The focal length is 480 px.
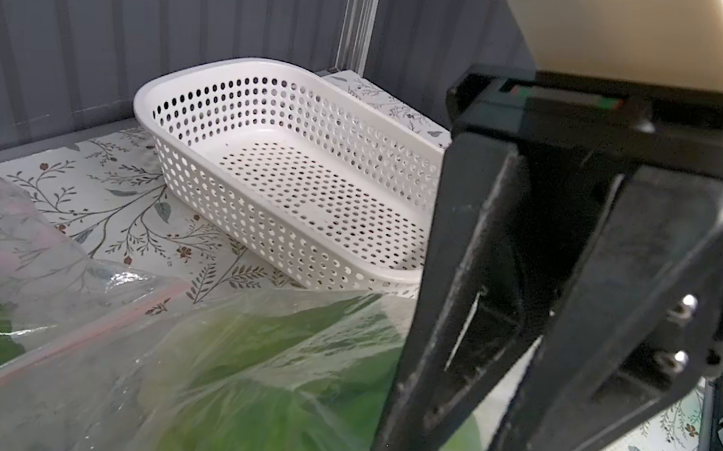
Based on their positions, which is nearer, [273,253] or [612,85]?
[612,85]

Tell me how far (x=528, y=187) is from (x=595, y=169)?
16mm

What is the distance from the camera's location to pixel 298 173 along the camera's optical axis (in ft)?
2.011

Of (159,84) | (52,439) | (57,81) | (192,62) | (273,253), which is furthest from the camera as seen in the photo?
(192,62)

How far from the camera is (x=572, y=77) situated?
0.357ft

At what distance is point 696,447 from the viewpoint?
43.3cm

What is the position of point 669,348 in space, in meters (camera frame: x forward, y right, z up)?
(0.096, 0.067, -0.025)

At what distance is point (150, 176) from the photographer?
1.832 feet

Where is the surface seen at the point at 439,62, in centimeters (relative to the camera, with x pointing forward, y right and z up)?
(82.8, 13.7, 25.2)

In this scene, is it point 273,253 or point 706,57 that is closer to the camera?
point 706,57

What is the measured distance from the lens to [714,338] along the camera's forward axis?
4.13 inches

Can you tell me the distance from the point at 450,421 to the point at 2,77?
1.917 feet

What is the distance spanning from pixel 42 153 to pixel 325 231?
0.956ft

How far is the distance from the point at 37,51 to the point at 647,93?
60.4 cm

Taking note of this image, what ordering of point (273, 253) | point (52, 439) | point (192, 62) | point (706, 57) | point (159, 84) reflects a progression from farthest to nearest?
point (192, 62) → point (159, 84) → point (273, 253) → point (52, 439) → point (706, 57)

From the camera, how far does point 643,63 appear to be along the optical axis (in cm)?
9.7

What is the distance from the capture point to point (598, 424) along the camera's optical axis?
99mm

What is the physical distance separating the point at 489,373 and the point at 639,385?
36 mm

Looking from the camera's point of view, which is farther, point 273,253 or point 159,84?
point 159,84

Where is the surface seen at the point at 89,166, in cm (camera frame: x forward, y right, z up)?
(54.6, -27.5, 5.3)

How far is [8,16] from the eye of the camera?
51.5 centimetres

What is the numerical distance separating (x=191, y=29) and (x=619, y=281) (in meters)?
0.686

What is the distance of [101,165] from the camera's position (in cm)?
55.3
